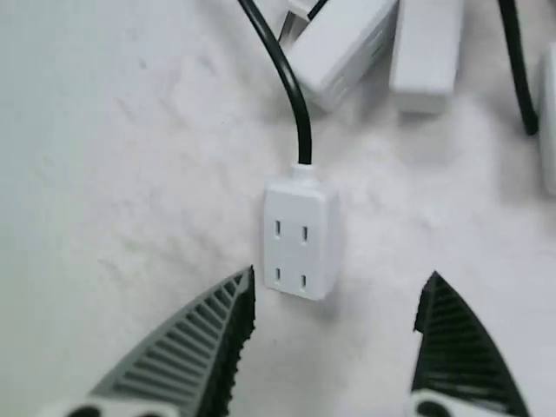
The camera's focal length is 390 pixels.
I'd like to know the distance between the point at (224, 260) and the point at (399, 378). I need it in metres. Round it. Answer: About 0.10 metres apart.
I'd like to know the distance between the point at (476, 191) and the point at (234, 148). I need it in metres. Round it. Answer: About 0.11 metres apart.
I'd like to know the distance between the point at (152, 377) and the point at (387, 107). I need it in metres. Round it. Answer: About 0.13 metres apart.
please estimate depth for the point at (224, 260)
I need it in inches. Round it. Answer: 8 inches.
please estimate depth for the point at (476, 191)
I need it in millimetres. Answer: Maybe 150 millimetres.
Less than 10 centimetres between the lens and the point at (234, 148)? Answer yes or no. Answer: no
